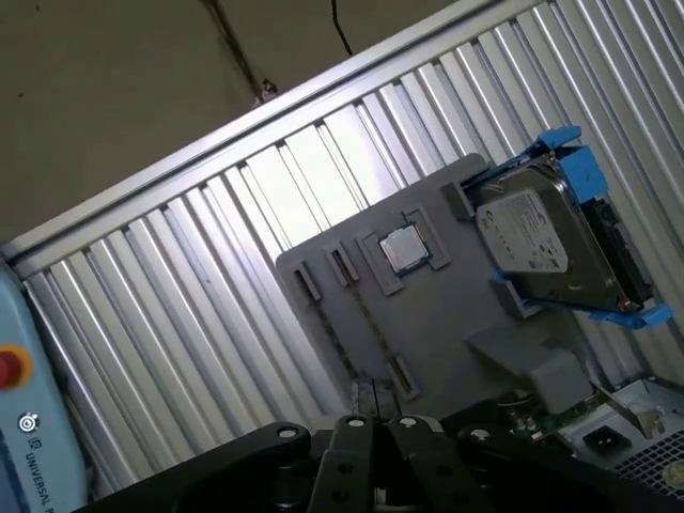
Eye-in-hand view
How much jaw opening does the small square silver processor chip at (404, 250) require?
3.4 centimetres.
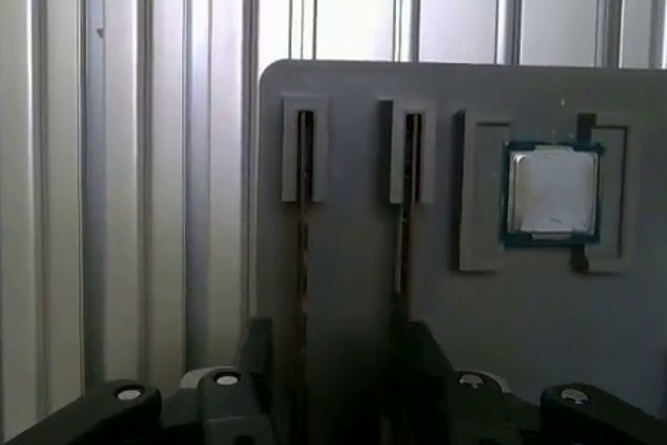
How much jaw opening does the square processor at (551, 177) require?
3.4 centimetres.
